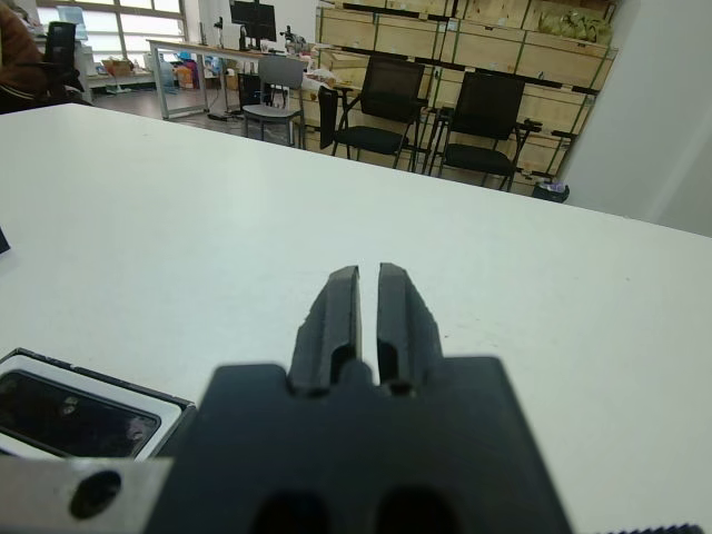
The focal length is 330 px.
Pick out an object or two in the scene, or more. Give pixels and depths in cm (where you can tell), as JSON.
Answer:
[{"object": "desk", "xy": [206, 56]}, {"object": "box", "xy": [78, 409], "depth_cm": 15.0}, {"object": "monitor", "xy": [253, 19], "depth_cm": 348.4}, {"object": "grey chair", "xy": [282, 72], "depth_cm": 267.4}]

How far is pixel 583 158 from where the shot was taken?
8.284ft

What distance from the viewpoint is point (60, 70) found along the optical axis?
1.931 meters

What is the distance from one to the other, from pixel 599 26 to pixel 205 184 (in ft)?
10.670

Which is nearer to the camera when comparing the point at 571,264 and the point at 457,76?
the point at 571,264

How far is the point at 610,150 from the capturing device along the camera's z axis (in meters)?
2.378

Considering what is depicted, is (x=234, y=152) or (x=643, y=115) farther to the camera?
(x=643, y=115)

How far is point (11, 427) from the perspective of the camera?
138mm

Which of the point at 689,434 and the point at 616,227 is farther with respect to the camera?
the point at 616,227

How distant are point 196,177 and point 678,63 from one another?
9.603 feet

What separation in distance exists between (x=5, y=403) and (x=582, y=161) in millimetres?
3172

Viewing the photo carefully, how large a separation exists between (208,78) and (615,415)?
5.721 m

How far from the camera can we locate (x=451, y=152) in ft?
7.901

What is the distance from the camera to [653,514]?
16.5cm

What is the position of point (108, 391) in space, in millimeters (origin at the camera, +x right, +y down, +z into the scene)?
(-127, 52, 160)

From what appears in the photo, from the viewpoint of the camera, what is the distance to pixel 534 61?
2.434 m

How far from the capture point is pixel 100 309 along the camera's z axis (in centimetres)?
23.1

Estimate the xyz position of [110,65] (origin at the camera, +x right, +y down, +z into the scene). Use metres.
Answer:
(-3.192, -2.746, 4.003)
